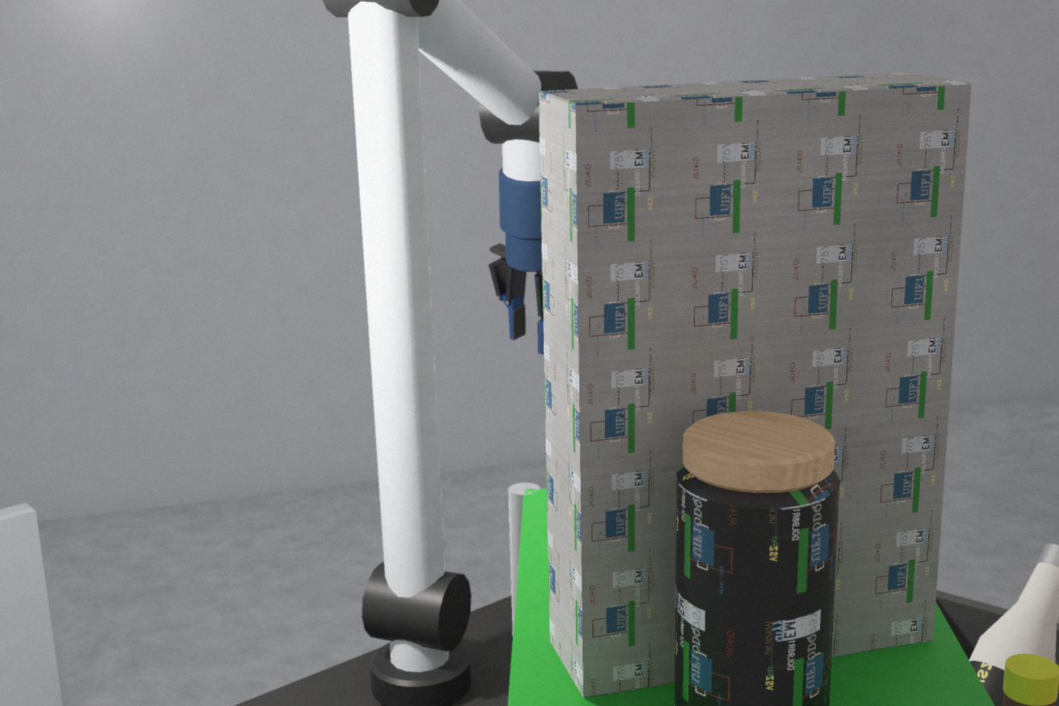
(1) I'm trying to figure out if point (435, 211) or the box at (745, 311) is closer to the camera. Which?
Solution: the box at (745, 311)
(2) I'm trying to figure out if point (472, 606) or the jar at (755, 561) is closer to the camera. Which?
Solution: the jar at (755, 561)
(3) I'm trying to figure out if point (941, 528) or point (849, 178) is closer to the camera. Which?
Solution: point (849, 178)
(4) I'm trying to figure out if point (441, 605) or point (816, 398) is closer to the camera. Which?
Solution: point (816, 398)
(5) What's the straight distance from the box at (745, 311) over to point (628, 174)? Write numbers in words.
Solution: three inches
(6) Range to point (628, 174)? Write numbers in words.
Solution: twenty-three inches
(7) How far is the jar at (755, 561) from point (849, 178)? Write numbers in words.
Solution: seven inches
